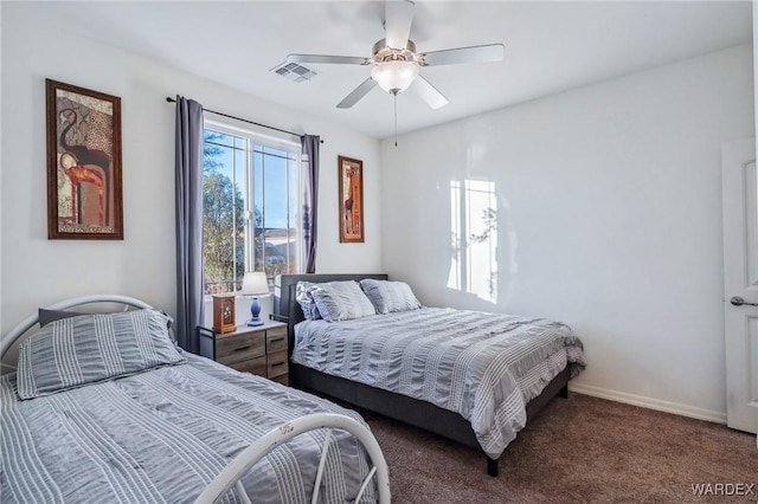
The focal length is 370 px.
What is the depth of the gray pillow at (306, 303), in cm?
347.3
